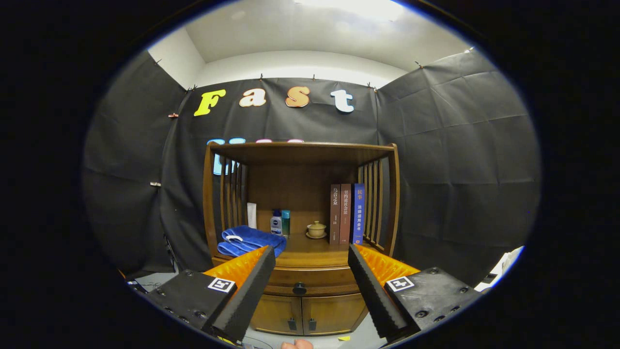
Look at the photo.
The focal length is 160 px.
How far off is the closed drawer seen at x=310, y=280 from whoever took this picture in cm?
37.0 centimeters
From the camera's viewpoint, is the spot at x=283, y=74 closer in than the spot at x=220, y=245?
nope
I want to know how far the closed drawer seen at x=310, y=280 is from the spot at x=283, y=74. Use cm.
176.5 centimeters
